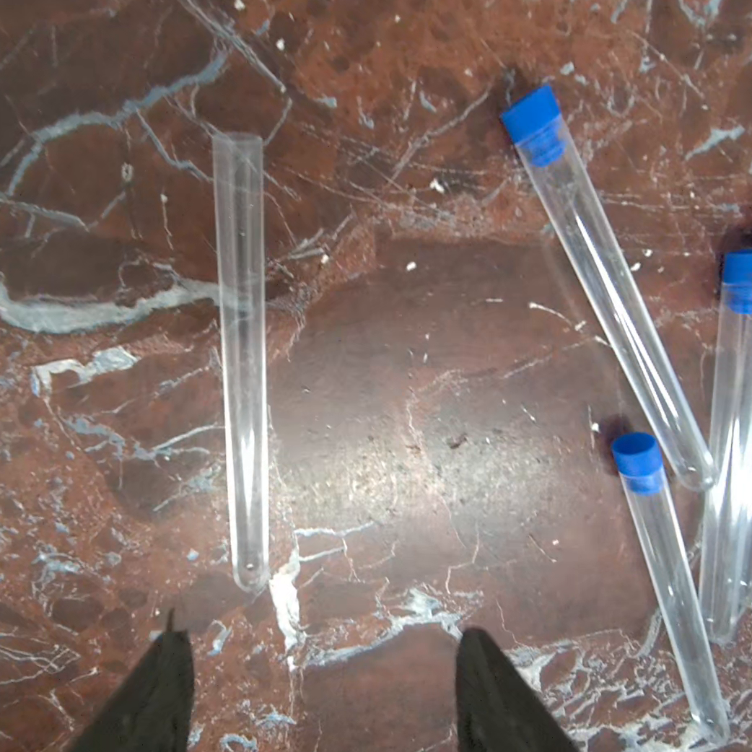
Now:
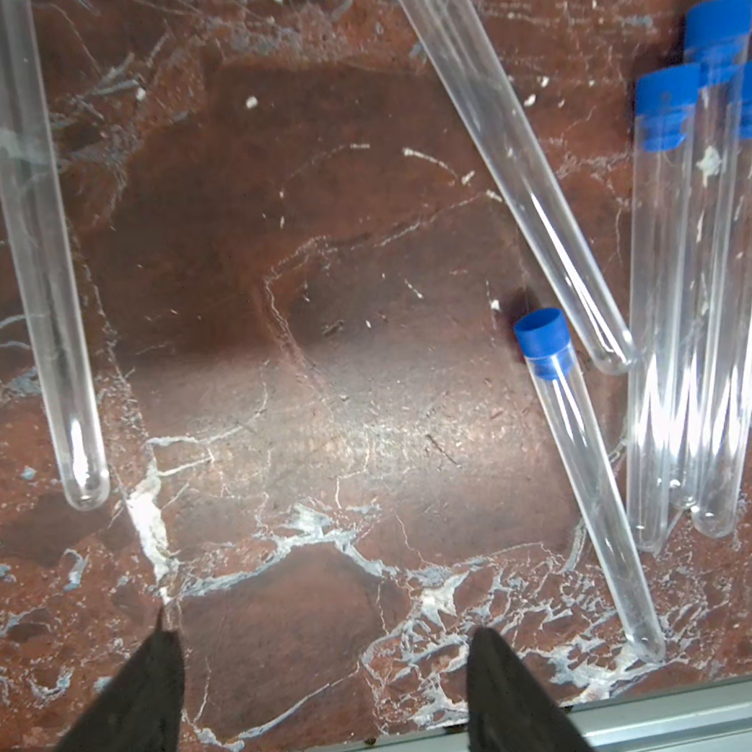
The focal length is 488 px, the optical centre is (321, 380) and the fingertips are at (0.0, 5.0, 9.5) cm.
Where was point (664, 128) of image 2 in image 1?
[749, 298]
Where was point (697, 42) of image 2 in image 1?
out of view
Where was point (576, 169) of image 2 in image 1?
[670, 320]
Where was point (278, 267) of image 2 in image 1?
[418, 393]
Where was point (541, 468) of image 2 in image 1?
[626, 565]
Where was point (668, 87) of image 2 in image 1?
out of view
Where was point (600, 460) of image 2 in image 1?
[679, 561]
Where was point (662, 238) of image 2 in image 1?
[739, 376]
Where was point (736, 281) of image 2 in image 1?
out of view
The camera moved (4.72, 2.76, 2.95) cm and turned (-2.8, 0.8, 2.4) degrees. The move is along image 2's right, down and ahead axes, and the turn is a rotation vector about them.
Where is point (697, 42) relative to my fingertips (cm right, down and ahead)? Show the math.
Same point in image 1: out of view, so can't triangulate
Depth by eye ≈ 14.2 cm
Right of the camera ≈ 11.0 cm
Down from the camera ≈ -9.3 cm
Offset = (right, down, depth) − fingertips = (11.0, -9.3, 14.2) − (0.0, 5.0, 9.5) = (11.0, -14.3, 4.7) cm
Is that point where the fingertips would close? no
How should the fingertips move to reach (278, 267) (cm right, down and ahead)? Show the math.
Same point in image 1: (418, 393)
Lens distortion: small
Without the rotation = (418, 393) rotated by (2.8, -0.8, -2.4) degrees = (411, 365)
Shift in x = 411 − 278 = 133 px
Pixels from centre = 411 − 321 = 90 px
Depth = (focal length × move right − pixels from centre × move ahead) / shift = (488 × 4.72 − 90 × 2.95) / 133 = (2303.36 − 265.5) / 133 = 2037.86 / 133 = 15.3 cm
Right of the camera ≈ -1.4 cm
Down from the camera ≈ -3.3 cm
Offset = (right, down, depth) − fingertips = (-1.4, -3.3, 15.3) − (0.0, 5.0, 9.5) = (-1.4, -8.3, 5.8) cm
Is that point where the fingertips would close? no
